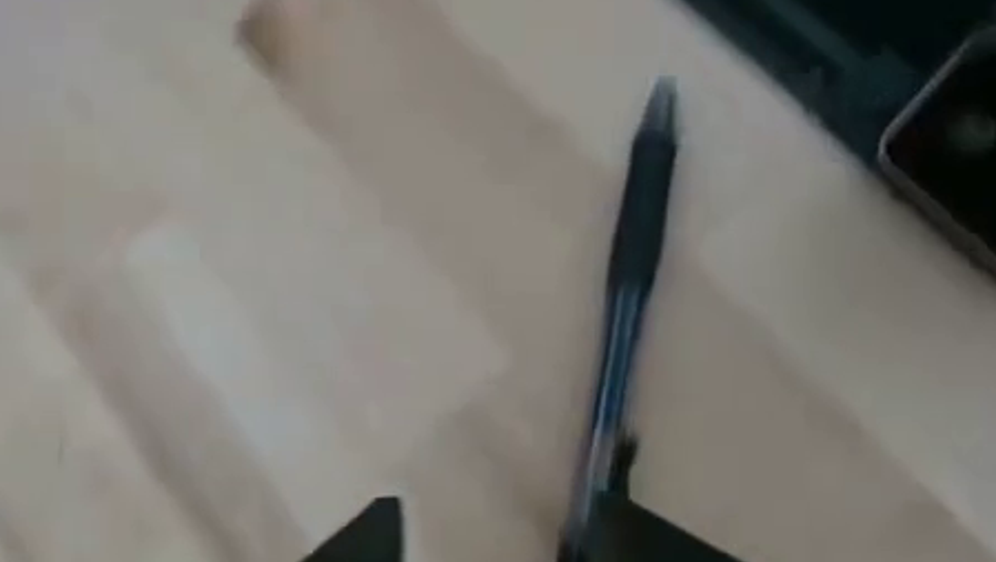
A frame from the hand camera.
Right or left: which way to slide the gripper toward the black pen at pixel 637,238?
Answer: right
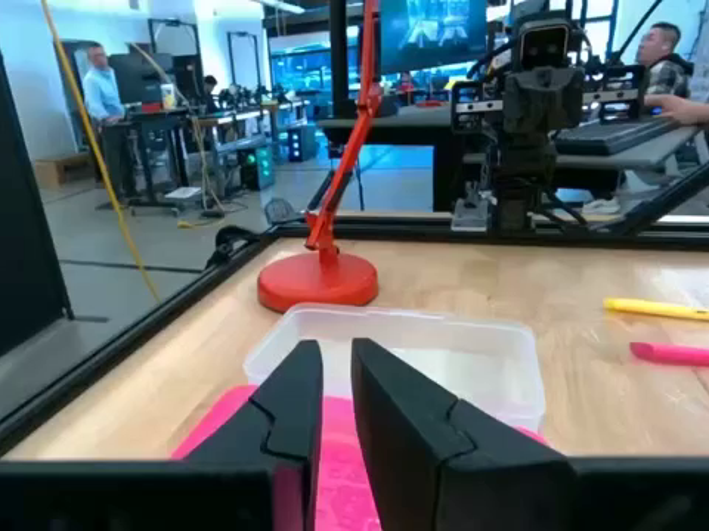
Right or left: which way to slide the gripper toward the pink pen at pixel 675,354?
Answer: right
